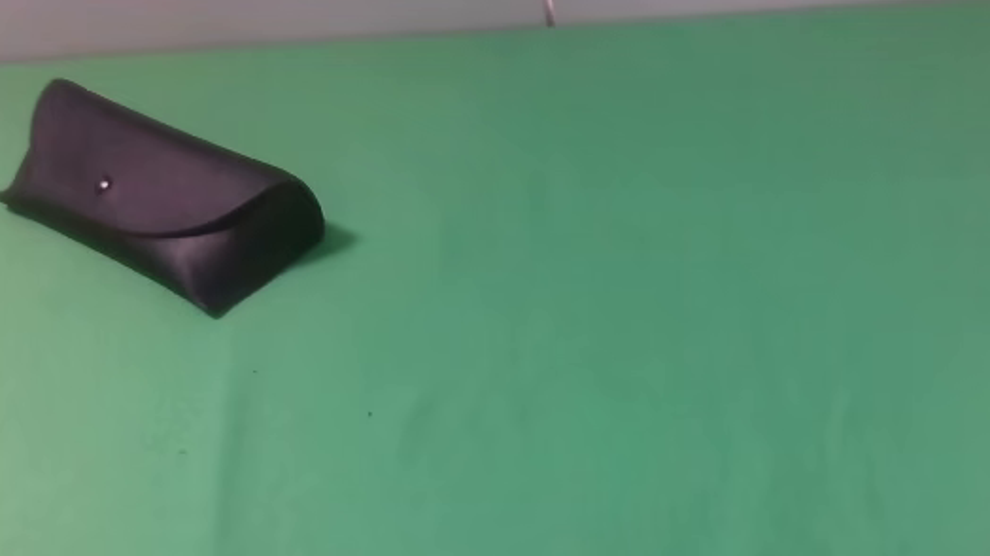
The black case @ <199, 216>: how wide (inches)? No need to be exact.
3 inches
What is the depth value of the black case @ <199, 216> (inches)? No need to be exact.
21 inches
